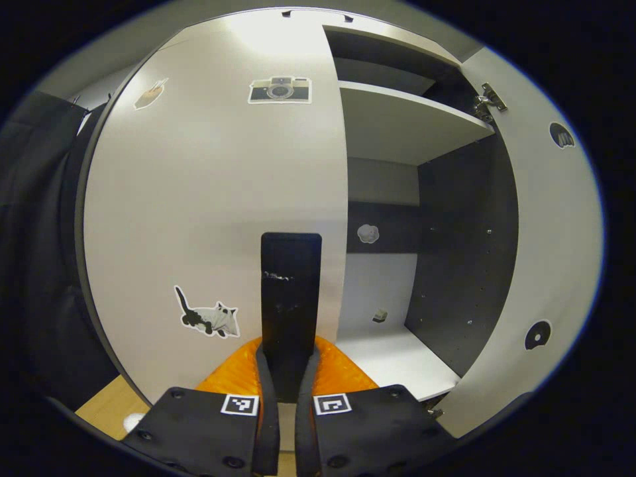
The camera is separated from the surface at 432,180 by 15.3 inches.
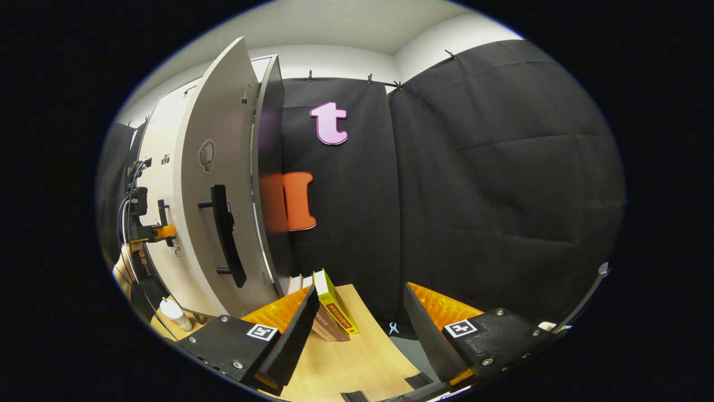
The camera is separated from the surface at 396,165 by 37.6 inches.
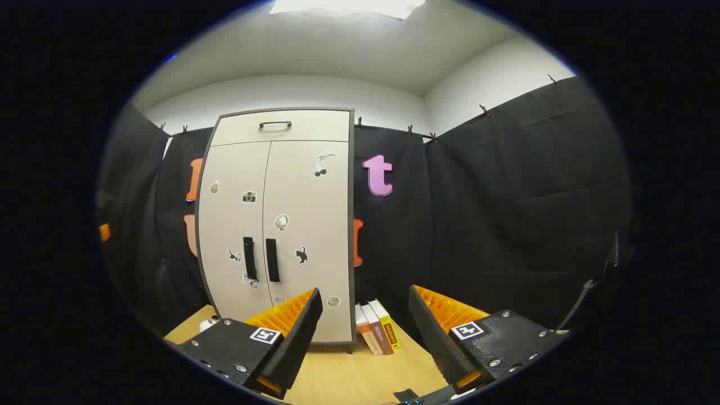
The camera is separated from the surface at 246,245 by 17.4 inches.
